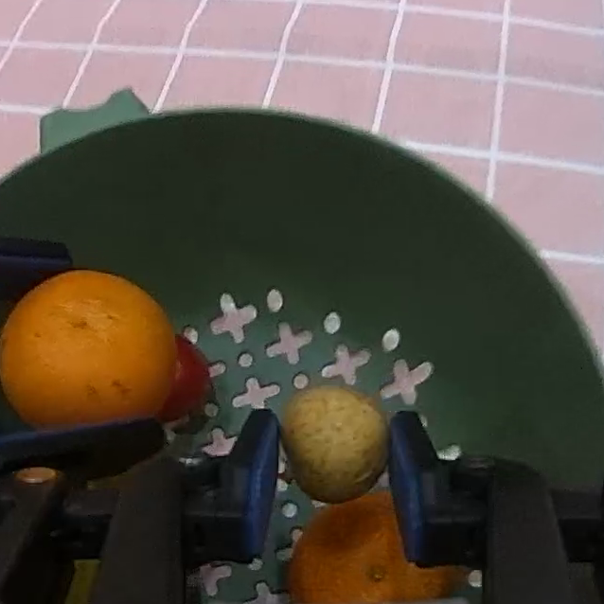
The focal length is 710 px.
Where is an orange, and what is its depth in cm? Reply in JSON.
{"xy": [85, 347], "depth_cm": 15.5}
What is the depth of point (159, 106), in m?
0.29
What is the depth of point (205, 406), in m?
0.23
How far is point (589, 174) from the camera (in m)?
0.26
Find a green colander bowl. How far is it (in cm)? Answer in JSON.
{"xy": [306, 249], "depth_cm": 21.8}
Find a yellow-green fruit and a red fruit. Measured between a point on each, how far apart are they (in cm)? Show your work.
Yellow-green fruit: pixel (332, 428), depth ≈ 13.3 cm
Red fruit: pixel (190, 385), depth ≈ 19.5 cm
Offset in the image plane ≈ 4.0 cm
Depth offset = 19.5 − 13.3 = 6.2 cm
Distance = √(offset in the image plane² + depth offset²) = √(4.0² + 6.2²) = 7.4 cm
